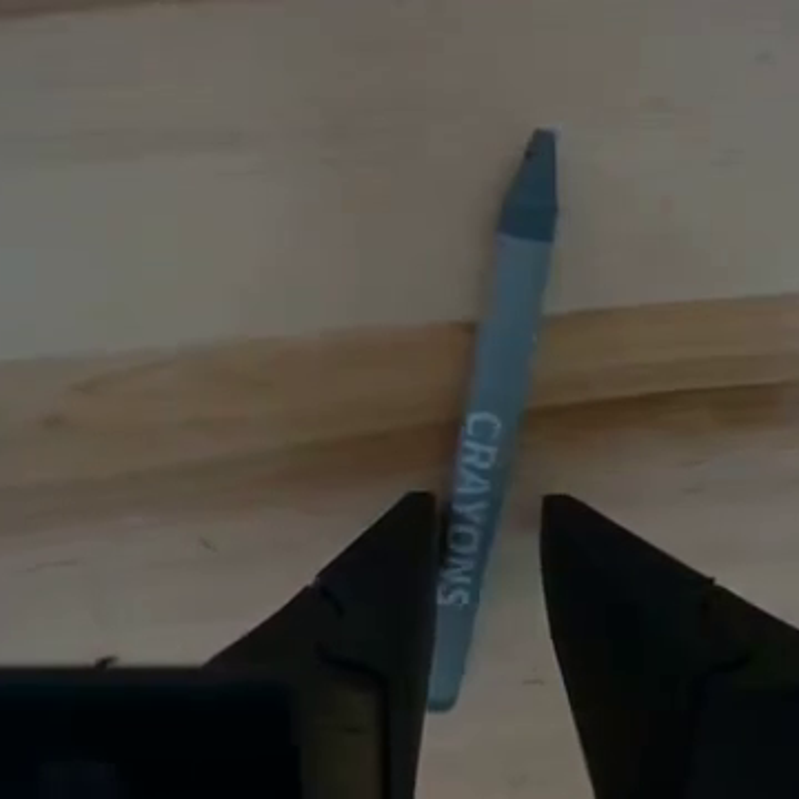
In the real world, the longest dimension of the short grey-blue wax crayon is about ten centimetres.
